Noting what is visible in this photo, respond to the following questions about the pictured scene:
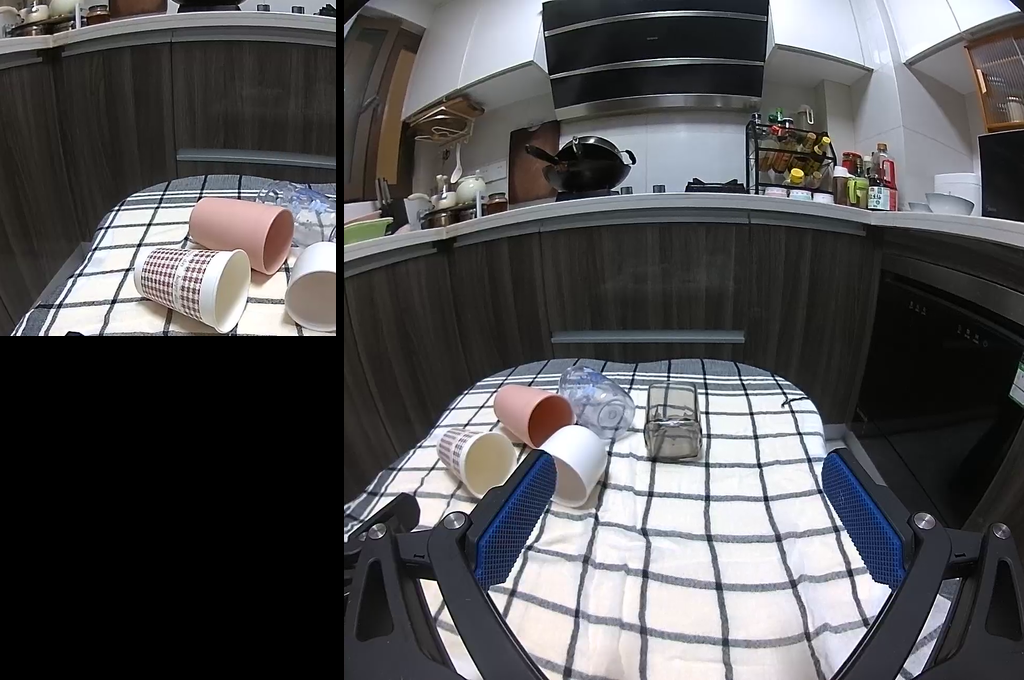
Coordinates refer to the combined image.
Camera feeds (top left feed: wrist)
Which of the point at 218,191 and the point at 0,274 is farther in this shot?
the point at 0,274

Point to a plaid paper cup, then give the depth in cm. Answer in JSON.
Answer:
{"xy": [191, 282], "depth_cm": 24.8}

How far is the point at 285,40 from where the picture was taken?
0.758 m

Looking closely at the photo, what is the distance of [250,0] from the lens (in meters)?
1.226

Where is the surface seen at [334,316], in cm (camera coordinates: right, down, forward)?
(14.0, 12.4, 23.3)

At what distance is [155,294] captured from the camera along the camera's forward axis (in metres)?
0.276

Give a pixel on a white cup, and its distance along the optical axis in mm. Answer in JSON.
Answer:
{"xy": [324, 288], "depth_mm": 231}

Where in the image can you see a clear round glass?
[306,212]

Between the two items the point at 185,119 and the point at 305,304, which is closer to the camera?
the point at 305,304

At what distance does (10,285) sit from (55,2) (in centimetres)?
113.2

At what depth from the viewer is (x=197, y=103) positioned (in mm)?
882

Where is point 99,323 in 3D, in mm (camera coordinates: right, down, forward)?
(-69, 140, 279)

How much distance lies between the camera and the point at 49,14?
1307 mm

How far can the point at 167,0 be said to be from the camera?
1293 millimetres

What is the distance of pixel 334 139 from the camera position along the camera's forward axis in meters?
0.808

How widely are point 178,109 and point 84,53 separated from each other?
0.331m

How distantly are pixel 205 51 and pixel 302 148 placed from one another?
1.208 feet

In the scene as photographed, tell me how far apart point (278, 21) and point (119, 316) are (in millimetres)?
739

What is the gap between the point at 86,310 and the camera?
299 millimetres

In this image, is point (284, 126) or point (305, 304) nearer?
point (305, 304)

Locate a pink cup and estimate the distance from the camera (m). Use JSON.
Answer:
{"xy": [242, 233], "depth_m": 0.319}
